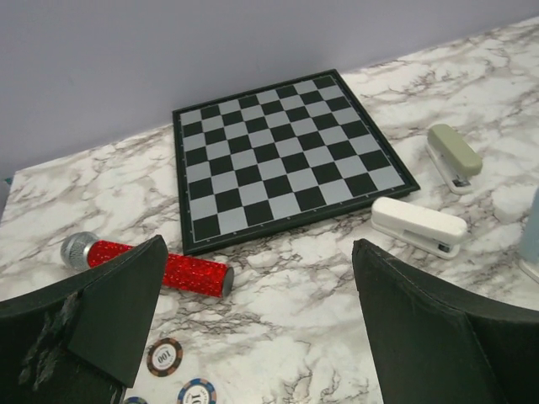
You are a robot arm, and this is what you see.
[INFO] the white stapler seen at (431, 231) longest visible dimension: 3.9 in
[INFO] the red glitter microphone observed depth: 16.2 in
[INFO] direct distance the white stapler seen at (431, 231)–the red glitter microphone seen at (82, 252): 16.4 in
